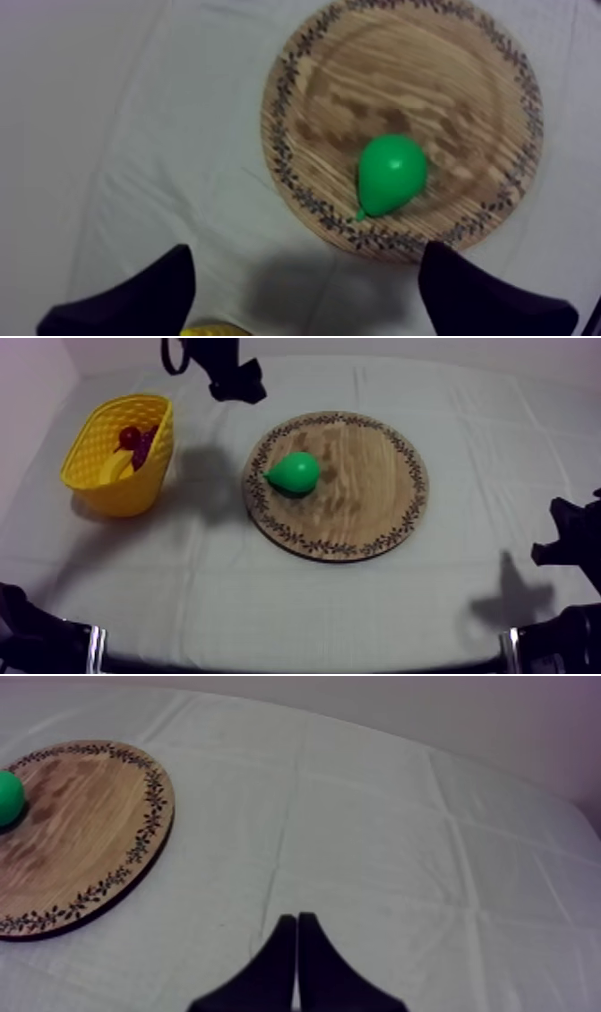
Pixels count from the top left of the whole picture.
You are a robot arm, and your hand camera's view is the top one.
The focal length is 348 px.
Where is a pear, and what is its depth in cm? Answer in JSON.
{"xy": [391, 174], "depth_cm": 33.0}
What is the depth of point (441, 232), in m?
0.355
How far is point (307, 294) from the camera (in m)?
0.402
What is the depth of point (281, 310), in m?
0.411
